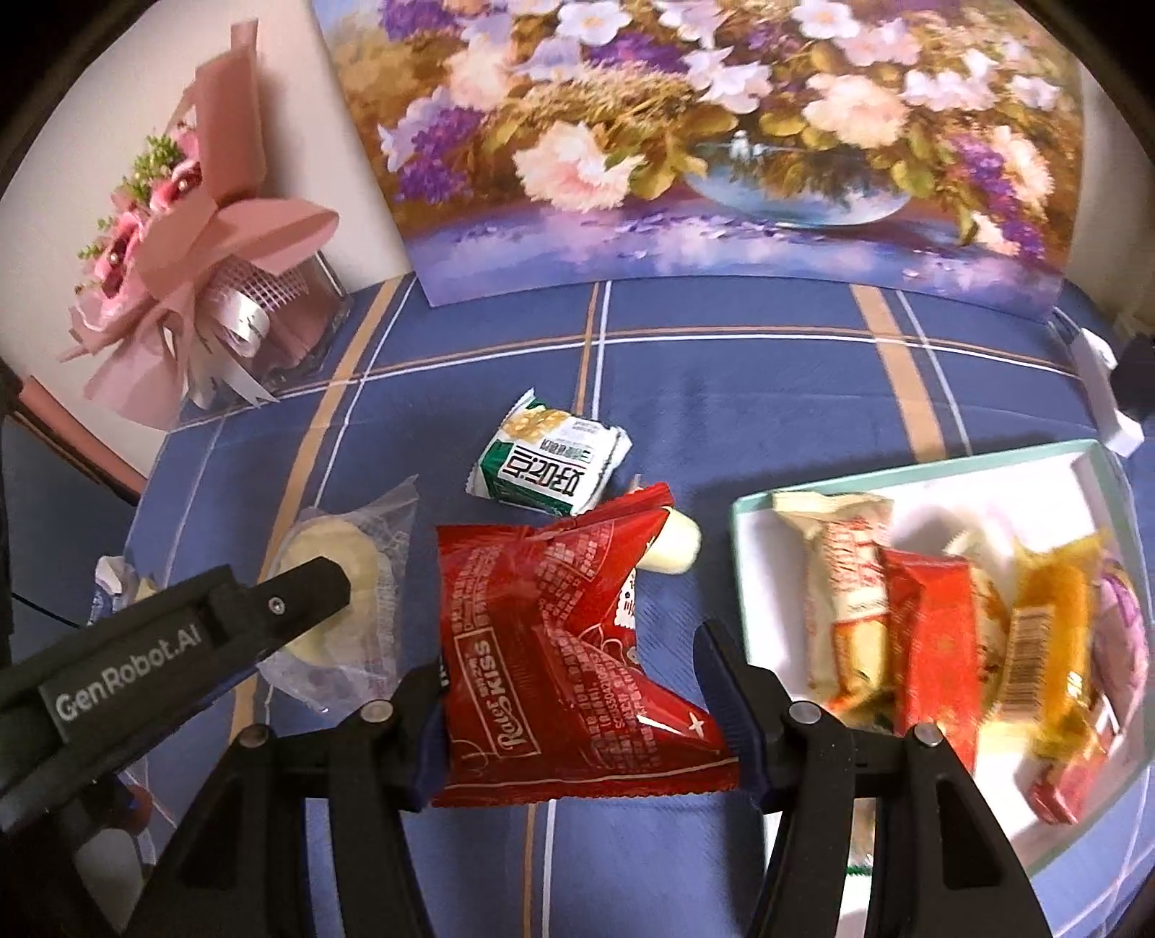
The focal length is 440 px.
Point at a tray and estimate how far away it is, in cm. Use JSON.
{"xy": [960, 490], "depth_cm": 18.3}
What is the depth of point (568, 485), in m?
0.212
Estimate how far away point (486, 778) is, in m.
0.083
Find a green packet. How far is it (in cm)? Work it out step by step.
Location: (551, 460)
Opposite edges: (529, 507), (571, 414)
Span in the image = sqrt((571 - 529)**2 + (507 - 414)**2) = 102 px
Real span ~ 5.4 cm
Distance from the camera = focal length * real span / span in the image = 440 * 5.4 / 102 = 23.3 cm
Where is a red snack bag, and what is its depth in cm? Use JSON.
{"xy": [551, 711], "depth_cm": 8.1}
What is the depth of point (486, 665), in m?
0.085
